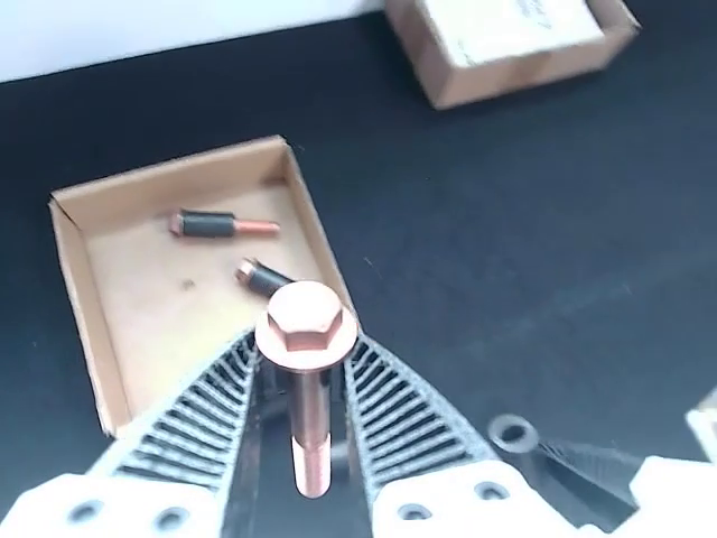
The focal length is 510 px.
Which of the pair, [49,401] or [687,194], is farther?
[687,194]

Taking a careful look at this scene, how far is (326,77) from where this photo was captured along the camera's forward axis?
1.466 ft

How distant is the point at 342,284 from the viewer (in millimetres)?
365

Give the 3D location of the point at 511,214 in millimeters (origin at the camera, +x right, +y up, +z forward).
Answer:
(136, 39, 423)

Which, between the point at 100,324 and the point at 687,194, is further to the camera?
the point at 687,194

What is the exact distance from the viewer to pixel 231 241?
38.4 centimetres

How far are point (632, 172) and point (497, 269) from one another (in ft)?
0.573

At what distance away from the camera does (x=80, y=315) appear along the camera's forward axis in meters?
0.311

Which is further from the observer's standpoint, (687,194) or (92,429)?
(687,194)

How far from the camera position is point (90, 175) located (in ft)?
1.251

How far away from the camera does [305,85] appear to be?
44.0 centimetres

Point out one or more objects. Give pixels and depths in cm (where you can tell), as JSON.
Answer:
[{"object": "open cardboard box", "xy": [84, 281], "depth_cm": 33.5}, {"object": "copper bolt", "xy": [308, 387]}]

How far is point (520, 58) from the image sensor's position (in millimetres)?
440

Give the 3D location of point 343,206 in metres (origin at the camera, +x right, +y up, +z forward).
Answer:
(-0.003, 0.043, 0.401)

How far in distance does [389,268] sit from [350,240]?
0.037 m

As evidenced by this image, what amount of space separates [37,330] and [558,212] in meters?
0.402

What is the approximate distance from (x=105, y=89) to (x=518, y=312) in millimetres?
369

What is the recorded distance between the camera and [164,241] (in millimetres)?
376
